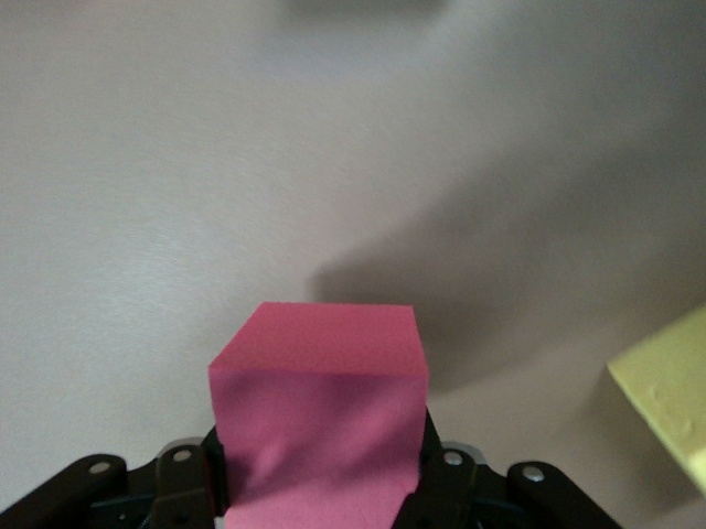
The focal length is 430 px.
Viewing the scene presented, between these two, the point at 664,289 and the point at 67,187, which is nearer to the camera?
the point at 664,289

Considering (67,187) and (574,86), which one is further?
(67,187)

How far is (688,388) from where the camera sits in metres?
0.145

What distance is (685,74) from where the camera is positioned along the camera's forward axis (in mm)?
149

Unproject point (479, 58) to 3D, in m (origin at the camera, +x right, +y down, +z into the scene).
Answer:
(0.045, -0.077, 0.156)

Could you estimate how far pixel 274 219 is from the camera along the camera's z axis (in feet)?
0.604

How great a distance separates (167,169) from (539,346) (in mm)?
179

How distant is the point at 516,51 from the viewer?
15.4 centimetres

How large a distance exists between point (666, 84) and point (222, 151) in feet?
0.557

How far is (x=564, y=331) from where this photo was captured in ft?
0.592

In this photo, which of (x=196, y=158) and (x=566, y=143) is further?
(x=196, y=158)

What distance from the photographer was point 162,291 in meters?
0.202

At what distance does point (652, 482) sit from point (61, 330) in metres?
0.295

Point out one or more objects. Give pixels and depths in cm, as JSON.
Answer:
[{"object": "red block", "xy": [321, 423], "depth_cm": 11.4}]

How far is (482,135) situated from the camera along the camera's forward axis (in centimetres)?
16.3

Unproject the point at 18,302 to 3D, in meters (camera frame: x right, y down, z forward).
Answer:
(-0.172, 0.017, 0.215)

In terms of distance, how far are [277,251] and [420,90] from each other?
0.088m

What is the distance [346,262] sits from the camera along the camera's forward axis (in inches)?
7.27
